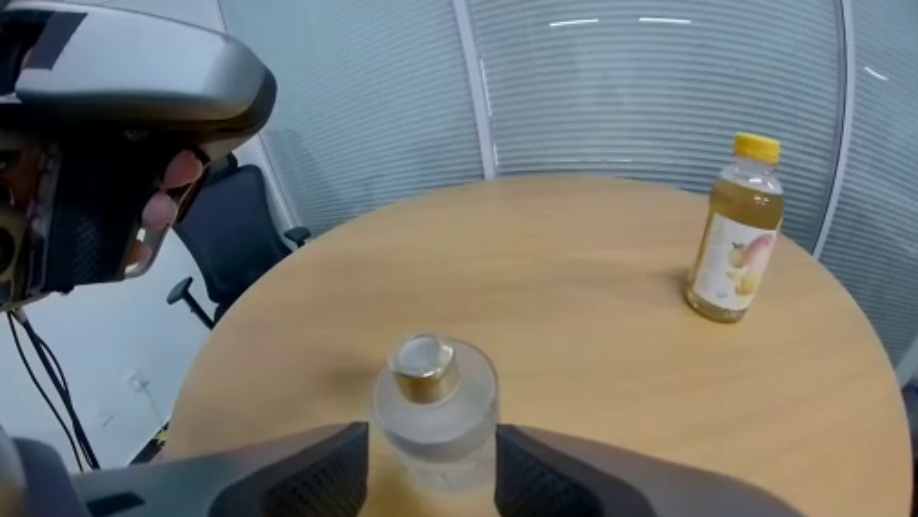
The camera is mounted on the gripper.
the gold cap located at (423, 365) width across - 2.8 cm
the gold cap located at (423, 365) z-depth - 11.1 cm
